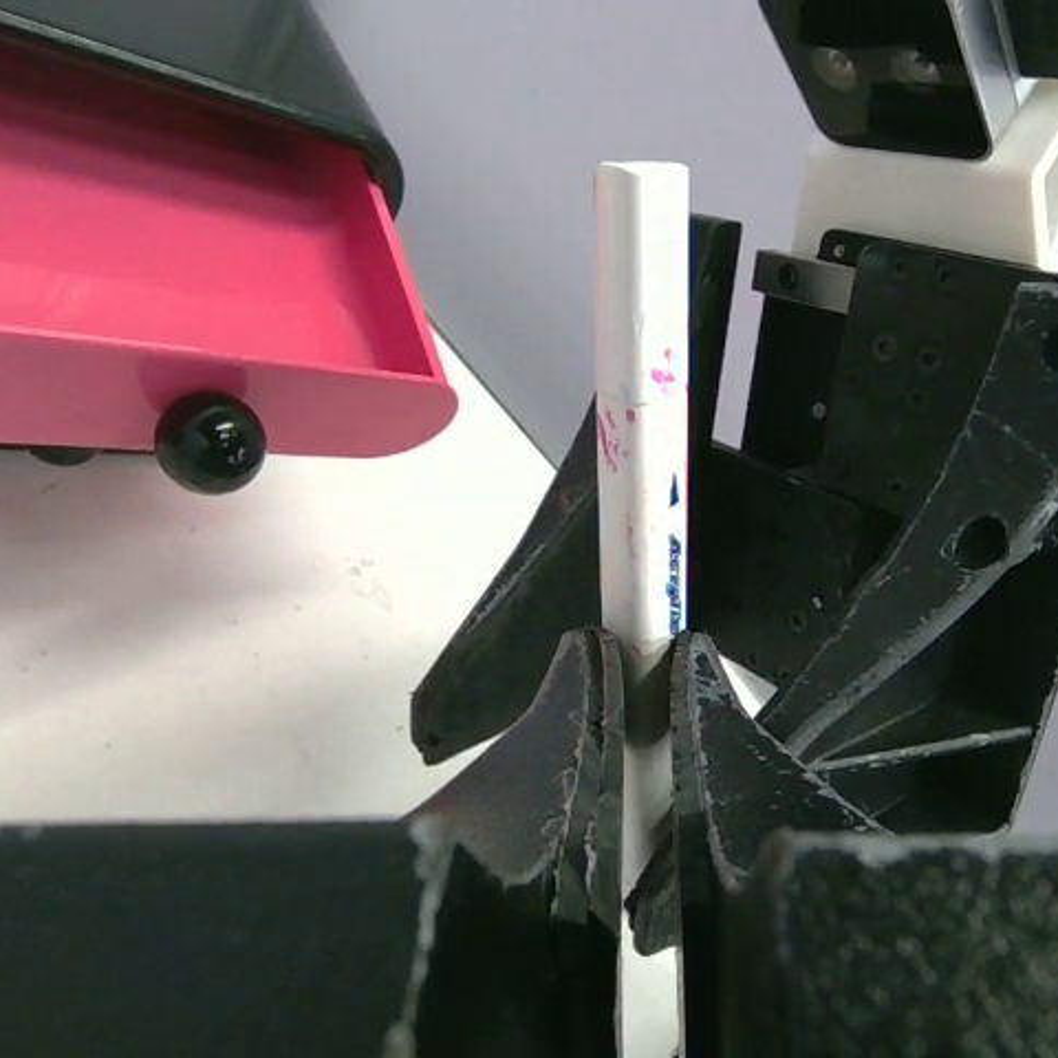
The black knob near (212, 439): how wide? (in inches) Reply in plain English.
The width across the black knob near (212, 439) works out to 1.1 in.
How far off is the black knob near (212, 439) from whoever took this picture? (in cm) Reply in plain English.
Seen from the camera, the black knob near (212, 439) lies at a depth of 27.3 cm.
